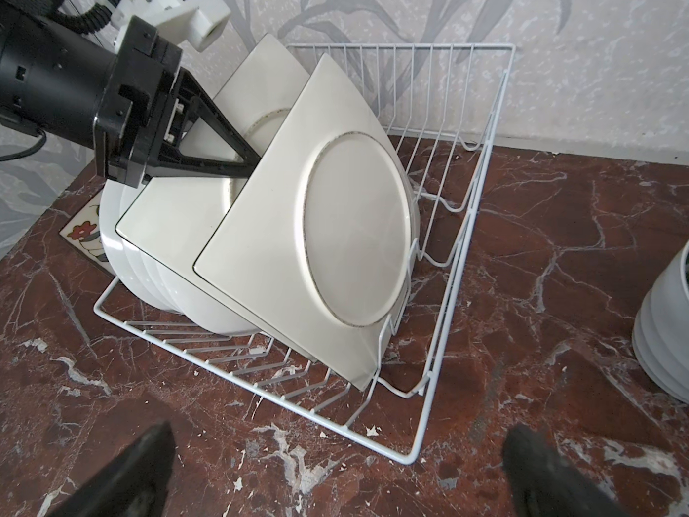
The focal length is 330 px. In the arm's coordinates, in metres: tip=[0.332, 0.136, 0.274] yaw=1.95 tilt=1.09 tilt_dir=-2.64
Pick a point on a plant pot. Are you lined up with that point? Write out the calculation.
Plant pot: pixel (672, 339)
Where the gripper would land, going straight down: (394, 478)
Error right in the image ≈ 0.221 m
Error up in the image ≈ 0.077 m
Image right, in the arm's axes = (cos(yaw), sin(yaw)) = (cos(1.95), sin(1.95)) = (-0.370, 0.929)
Image up, in the arm's axes = (-sin(yaw), cos(yaw)) = (-0.929, -0.370)
Move = error right · image right + error up · image up = 0.221 · (-0.370, 0.929) + 0.077 · (-0.929, -0.370) = (-0.153, 0.177) m
Goal = tip + move = (0.332, 0.136) + (-0.153, 0.177) = (0.179, 0.313) m
Distance to move = √((-0.153)² + 0.177²) = 0.234 m
Lined up (within 0.02 m)? 0.234 ≥ 0.02, so no
